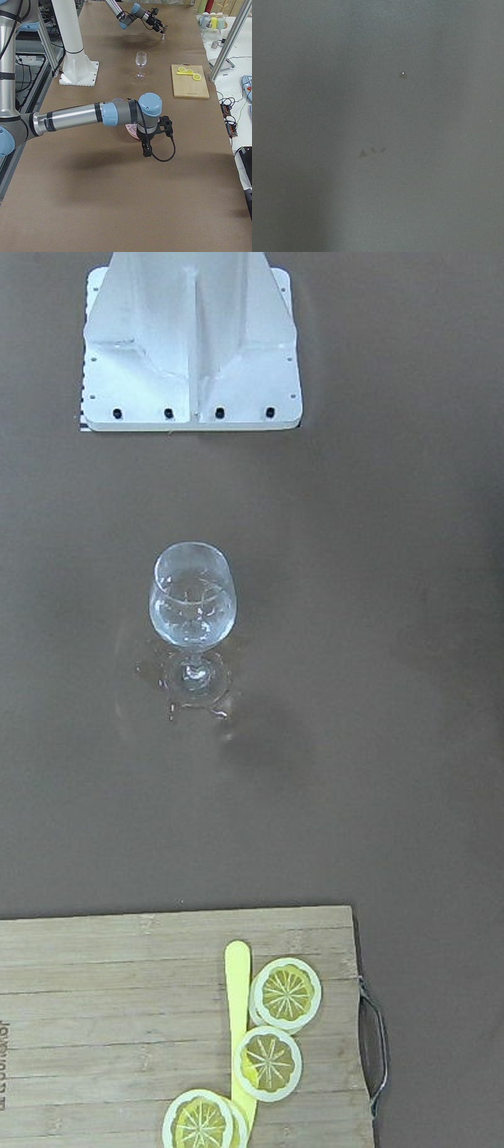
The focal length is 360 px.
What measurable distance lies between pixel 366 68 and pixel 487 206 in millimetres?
182

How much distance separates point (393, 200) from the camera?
14.20 inches

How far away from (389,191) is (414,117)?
0.079 meters

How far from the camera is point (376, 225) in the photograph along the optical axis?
358 mm

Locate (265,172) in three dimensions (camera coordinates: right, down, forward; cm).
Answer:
(-11.3, 4.7, 35.2)

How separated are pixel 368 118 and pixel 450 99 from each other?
0.274 feet

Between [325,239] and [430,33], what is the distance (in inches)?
9.09

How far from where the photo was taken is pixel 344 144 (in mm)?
360

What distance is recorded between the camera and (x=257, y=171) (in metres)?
0.351

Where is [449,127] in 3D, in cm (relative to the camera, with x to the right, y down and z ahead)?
(7.1, 0.1, 36.9)

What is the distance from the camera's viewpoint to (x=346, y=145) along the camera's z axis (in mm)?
360

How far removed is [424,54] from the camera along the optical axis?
37.1 cm

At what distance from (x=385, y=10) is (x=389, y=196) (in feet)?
0.612

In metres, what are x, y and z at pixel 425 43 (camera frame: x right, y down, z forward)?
(0.047, -0.082, 0.372)

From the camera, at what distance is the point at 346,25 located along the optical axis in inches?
14.45

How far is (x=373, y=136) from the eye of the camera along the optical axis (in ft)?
1.190

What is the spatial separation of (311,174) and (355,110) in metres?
0.078

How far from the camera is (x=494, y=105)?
0.373m
